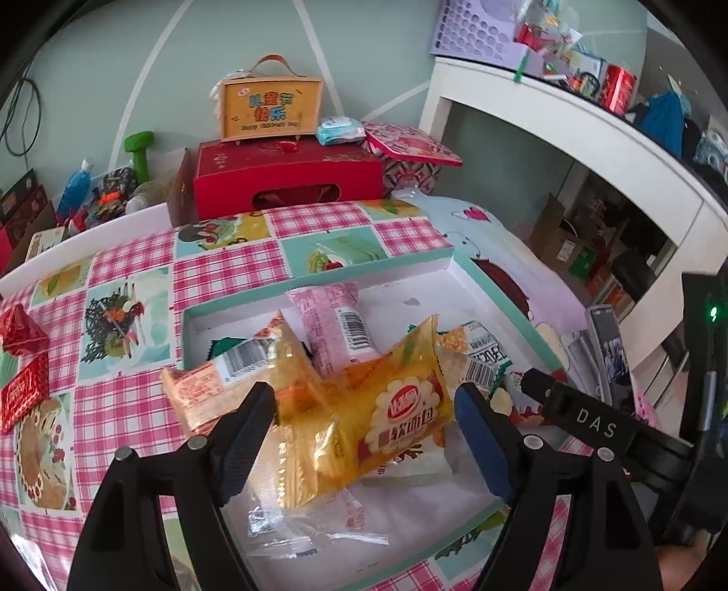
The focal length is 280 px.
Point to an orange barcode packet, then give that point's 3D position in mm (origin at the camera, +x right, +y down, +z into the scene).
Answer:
(228,378), at (-74, 36, 137)

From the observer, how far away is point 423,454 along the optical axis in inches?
6.40

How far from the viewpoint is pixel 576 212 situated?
131.3cm

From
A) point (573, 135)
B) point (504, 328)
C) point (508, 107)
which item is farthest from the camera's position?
point (508, 107)

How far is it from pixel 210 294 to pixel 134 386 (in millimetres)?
118

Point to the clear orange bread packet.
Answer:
(364, 418)

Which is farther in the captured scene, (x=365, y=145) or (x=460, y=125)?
(x=460, y=125)

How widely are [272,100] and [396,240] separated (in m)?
0.392

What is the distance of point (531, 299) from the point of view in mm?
314

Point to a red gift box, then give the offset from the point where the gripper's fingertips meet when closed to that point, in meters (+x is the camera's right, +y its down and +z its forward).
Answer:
[287, 177], offset (-0.123, -0.253, 0.275)

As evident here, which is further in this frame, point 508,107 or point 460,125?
point 460,125

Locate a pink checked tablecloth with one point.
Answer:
[123,400]

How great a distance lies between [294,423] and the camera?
10.9 cm

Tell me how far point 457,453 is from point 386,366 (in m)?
0.116

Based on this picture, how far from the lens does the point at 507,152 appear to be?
34.69 inches

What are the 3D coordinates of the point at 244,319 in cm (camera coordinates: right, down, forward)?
(-10.7, 0.6, 23.6)

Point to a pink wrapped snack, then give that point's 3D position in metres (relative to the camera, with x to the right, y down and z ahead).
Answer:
(335, 328), at (-0.020, 0.011, 0.196)

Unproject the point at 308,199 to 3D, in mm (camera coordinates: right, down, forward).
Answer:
(-93, -191, 440)

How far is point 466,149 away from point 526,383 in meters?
0.920

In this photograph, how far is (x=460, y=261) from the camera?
1.014 ft

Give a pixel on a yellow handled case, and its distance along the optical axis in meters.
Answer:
[271, 109], 0.421 meters

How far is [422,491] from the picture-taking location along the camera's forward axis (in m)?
0.162

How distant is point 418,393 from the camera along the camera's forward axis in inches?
4.58
